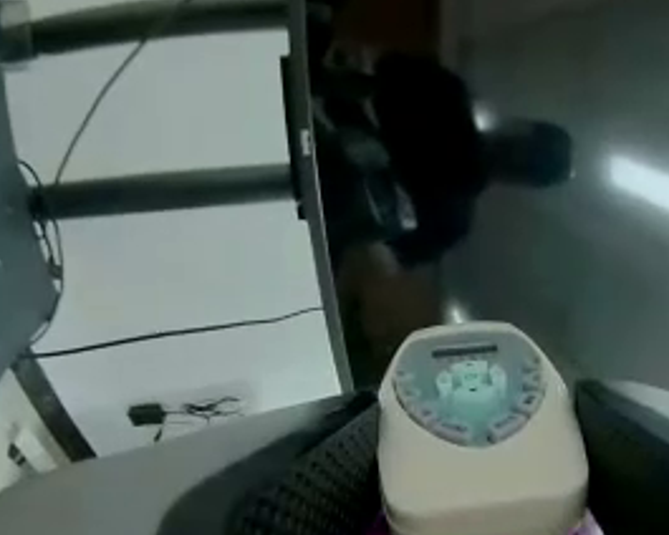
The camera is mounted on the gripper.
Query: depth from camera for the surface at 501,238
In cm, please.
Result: Its depth is about 36.7 cm.
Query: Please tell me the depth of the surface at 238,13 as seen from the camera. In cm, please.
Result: Maybe 40.6 cm.
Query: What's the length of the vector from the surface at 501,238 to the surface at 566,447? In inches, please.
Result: Around 12.3 in.
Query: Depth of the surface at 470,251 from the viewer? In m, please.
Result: Maybe 0.372 m.
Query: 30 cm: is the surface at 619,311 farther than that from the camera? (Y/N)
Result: Y
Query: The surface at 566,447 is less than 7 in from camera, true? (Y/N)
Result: Y
